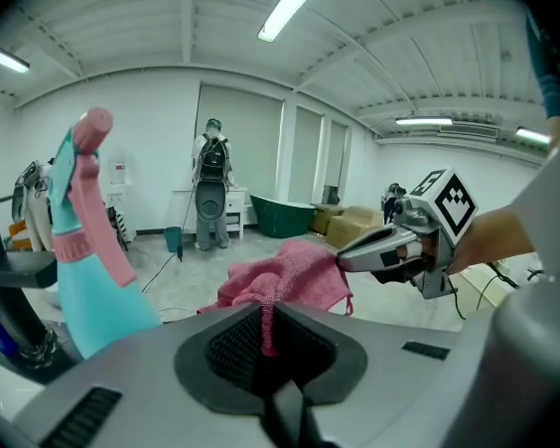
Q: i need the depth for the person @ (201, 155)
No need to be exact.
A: 1.4 m
